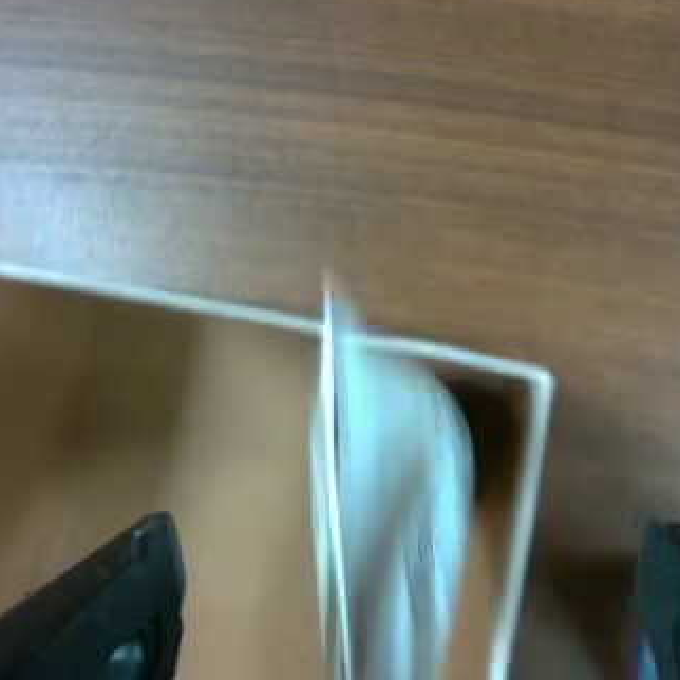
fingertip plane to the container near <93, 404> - 17.5 centimetres
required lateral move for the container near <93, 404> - left
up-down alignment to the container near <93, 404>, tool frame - 9.2 centimetres down
